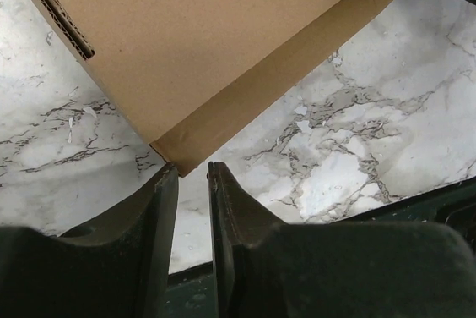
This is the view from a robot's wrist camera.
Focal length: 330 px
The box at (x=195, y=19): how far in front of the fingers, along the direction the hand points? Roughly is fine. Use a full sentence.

The remaining forward travel before the fingers are even with the box at (x=195, y=19) is 3 centimetres.

